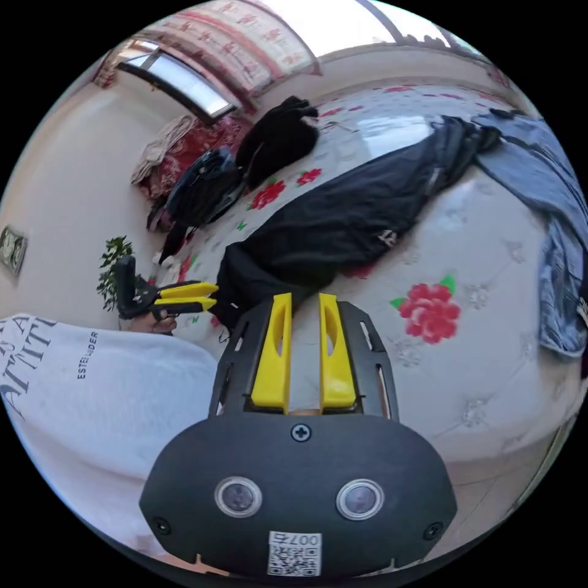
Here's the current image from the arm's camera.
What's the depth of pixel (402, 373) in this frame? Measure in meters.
Approximately 0.187 meters
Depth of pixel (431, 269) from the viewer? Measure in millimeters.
Approximately 209 millimeters
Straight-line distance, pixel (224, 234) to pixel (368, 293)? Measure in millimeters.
Approximately 628 millimeters
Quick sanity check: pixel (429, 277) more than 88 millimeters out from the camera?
Yes
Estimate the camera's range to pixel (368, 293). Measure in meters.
Approximately 0.253 meters
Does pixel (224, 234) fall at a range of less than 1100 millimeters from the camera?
Yes
